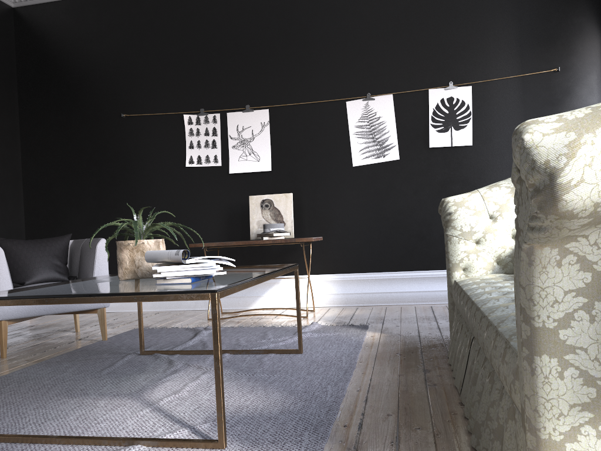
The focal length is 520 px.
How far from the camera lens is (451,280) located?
3257mm

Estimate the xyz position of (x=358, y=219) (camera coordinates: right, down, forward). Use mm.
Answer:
(582, -161, 5238)

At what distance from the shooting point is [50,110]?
5901mm

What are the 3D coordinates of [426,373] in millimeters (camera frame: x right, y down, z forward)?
(644, 705, 2662)

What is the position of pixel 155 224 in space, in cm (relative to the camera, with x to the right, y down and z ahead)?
(-69, -5, 248)

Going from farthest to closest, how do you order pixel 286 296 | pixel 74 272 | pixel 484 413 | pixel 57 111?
pixel 57 111
pixel 286 296
pixel 74 272
pixel 484 413

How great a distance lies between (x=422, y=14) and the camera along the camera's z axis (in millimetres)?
5095

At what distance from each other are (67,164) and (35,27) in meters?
1.61

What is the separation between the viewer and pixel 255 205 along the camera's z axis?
514 centimetres

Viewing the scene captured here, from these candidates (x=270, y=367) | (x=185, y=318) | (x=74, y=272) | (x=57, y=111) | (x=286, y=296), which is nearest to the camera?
(x=270, y=367)

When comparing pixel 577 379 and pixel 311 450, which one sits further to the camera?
pixel 311 450

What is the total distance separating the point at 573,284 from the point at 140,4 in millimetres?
5781

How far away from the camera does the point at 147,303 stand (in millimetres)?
5656

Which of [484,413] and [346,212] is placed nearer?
[484,413]

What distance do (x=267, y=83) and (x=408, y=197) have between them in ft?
6.14

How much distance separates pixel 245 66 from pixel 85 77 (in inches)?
73.3

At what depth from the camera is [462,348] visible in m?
2.42

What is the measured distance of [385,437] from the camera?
187 cm

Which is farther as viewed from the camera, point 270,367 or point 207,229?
point 207,229

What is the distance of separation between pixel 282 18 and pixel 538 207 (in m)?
4.98

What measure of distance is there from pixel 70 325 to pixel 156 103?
247 cm

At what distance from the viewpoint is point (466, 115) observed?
16.4ft

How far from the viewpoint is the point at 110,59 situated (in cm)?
575
